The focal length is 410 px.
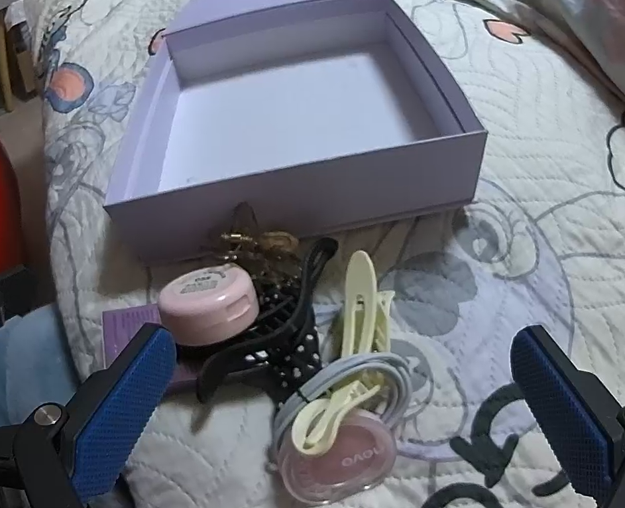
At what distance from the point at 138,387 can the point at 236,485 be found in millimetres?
119

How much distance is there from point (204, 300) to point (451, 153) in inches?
5.86

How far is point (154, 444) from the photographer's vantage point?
7.49 inches

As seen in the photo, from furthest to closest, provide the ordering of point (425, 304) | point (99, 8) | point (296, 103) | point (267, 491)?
1. point (99, 8)
2. point (296, 103)
3. point (425, 304)
4. point (267, 491)

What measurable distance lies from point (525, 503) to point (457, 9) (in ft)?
1.575

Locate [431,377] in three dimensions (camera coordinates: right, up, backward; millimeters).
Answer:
(62, -67, -204)

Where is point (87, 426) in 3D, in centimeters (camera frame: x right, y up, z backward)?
(-4.6, -3.6, -6.9)

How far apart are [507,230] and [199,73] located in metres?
0.318

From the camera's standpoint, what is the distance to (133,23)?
44.3cm

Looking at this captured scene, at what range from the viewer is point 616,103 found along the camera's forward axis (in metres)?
0.305

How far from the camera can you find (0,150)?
0.685m

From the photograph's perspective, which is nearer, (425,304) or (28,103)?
(425,304)

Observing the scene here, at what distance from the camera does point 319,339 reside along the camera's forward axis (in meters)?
0.224

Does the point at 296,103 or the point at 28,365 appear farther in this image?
the point at 296,103

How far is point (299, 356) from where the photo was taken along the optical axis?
20.4cm

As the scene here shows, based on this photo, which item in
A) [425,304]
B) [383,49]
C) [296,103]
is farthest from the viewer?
[383,49]

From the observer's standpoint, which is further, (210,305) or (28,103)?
(28,103)

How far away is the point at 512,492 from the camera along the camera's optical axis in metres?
0.164

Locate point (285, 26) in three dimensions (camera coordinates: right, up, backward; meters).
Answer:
(-0.028, 0.213, -0.342)

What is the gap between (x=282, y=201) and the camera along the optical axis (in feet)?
0.738

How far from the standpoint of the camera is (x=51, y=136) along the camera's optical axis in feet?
1.091

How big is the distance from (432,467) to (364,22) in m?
0.369

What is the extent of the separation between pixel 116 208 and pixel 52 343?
0.138m
